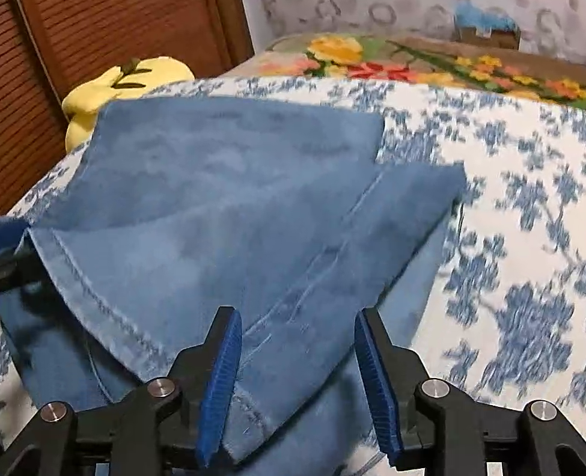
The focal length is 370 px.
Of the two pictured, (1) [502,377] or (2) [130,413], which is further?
(1) [502,377]

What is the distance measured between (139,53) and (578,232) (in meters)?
1.172

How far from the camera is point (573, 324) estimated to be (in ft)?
0.471

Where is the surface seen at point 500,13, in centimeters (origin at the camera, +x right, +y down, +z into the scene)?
(102.6, -109.3, 138.8)

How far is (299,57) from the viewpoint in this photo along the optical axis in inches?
42.36

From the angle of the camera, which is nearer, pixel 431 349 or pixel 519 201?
pixel 431 349

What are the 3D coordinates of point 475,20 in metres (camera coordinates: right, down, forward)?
(0.841, -0.987, 1.354)

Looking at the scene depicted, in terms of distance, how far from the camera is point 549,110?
27.1cm

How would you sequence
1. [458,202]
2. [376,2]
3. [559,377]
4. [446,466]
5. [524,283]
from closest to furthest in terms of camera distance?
1. [446,466]
2. [559,377]
3. [524,283]
4. [458,202]
5. [376,2]

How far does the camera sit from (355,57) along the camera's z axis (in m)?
1.062

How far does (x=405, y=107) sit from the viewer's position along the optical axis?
0.993ft

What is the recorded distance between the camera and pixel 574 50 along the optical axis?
130.9 centimetres

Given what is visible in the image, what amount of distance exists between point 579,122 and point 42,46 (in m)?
1.042

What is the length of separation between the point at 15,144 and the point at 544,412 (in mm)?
1005

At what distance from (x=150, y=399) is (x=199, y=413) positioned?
11mm

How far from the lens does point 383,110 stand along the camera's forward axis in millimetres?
306

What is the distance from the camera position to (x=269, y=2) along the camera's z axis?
182.3 centimetres

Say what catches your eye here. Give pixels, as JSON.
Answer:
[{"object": "pants", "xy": [211, 199]}]
